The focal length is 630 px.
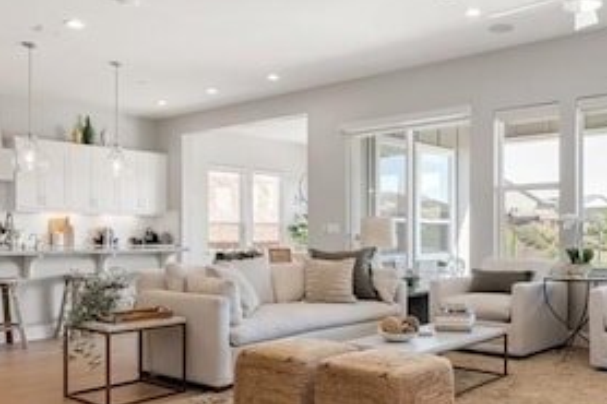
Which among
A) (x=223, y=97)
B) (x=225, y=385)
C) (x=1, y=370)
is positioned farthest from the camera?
(x=223, y=97)

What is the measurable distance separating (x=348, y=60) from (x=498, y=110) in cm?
170

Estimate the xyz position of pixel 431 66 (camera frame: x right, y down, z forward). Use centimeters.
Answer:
(141, -145, 680)

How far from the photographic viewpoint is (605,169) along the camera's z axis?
5.38 m

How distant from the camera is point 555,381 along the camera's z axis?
4036mm

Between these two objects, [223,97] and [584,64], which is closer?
[584,64]

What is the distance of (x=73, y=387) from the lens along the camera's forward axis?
4.60 meters

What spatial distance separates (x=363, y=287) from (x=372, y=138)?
2564 mm

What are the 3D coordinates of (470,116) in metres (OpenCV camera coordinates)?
(1.75, -0.87, 6.41)

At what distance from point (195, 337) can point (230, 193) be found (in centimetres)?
655

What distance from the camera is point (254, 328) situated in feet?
14.4

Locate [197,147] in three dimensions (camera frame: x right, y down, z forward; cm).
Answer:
(-151, -79, 1012)

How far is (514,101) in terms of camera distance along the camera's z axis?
600 centimetres

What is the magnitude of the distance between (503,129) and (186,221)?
539 centimetres

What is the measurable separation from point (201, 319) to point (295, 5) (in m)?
2.59

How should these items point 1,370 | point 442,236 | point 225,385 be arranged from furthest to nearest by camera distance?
point 442,236 → point 1,370 → point 225,385

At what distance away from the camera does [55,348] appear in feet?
20.8

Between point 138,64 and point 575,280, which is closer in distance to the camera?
point 575,280

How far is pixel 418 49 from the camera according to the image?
629cm

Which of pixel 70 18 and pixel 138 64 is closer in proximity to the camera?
pixel 70 18

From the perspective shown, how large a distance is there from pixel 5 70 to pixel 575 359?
21.9 ft

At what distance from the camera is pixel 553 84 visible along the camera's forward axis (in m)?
5.70

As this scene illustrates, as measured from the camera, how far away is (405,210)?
7389mm
